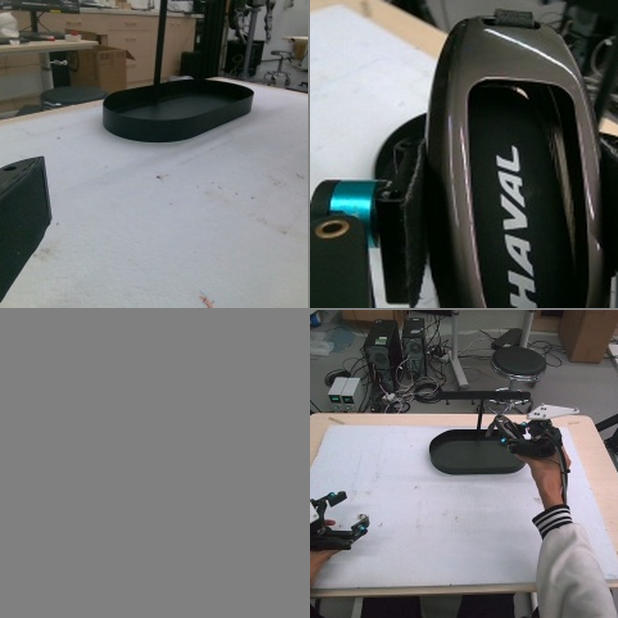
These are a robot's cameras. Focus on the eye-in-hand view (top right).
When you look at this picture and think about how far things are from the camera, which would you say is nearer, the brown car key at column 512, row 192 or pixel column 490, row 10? The brown car key at column 512, row 192.
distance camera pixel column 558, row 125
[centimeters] Around 8.7 cm.
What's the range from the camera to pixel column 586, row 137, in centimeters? Around 8.4 cm.
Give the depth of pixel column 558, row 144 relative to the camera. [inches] Around 3.4 in.
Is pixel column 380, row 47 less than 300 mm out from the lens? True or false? False.
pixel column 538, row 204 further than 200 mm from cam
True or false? False.
